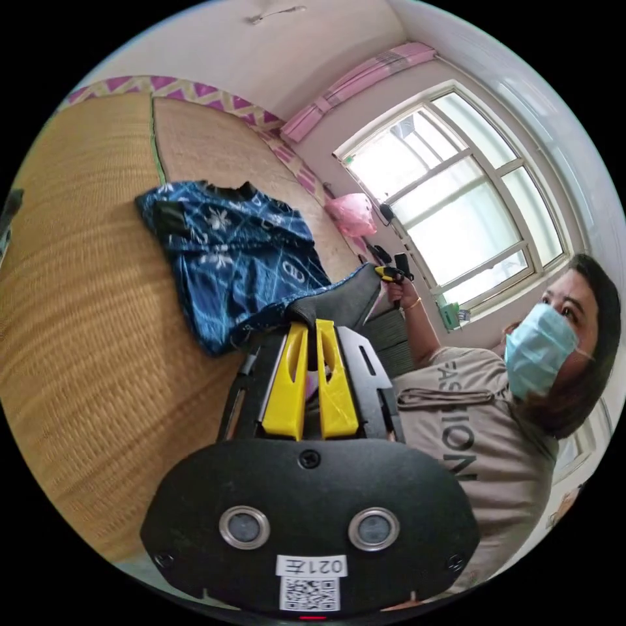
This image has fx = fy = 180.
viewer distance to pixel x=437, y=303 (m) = 1.7
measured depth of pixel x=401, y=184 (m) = 1.4
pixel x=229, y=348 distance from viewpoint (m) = 0.3
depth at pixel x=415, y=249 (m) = 1.6
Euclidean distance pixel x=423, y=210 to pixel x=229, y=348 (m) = 2.1
